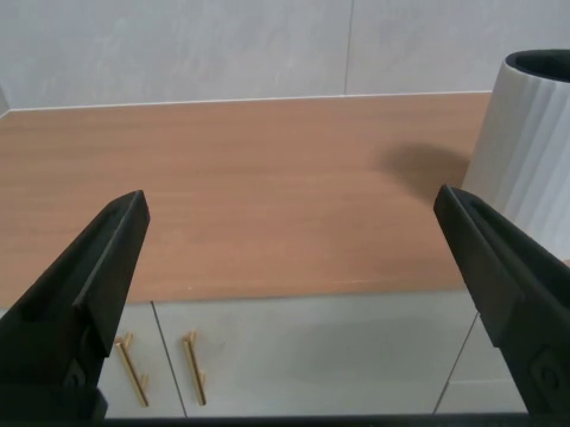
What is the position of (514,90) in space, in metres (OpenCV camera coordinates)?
(0.235, -0.126, 0.407)

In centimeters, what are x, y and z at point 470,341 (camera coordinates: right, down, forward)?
(25.4, 17.5, 53.9)

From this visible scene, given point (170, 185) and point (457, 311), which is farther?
point (170, 185)

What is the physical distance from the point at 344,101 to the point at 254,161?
354mm

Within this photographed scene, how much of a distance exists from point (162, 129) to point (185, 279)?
1.426ft

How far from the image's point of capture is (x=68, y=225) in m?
0.502

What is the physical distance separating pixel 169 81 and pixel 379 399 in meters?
0.763

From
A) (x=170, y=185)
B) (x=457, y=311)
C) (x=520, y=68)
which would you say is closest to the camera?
(x=520, y=68)

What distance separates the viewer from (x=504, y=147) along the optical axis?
433mm

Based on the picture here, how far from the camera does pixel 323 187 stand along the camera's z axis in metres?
0.586

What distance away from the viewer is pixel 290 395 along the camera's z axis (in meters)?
0.595

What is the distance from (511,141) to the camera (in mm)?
423

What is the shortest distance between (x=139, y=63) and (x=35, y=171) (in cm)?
34.6

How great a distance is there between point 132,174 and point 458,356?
0.565 metres

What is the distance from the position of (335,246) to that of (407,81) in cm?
61.5

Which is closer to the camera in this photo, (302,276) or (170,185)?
(302,276)

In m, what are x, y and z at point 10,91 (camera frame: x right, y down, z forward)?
(-0.615, -0.273, 0.829)

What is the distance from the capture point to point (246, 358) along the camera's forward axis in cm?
51.4

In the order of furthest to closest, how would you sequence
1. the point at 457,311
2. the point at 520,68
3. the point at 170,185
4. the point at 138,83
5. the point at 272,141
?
the point at 138,83 > the point at 272,141 > the point at 170,185 > the point at 457,311 > the point at 520,68

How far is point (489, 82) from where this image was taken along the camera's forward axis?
947 mm

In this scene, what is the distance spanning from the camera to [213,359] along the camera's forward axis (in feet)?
1.669

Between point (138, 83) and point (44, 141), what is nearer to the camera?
point (44, 141)

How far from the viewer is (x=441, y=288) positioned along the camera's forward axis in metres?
0.446
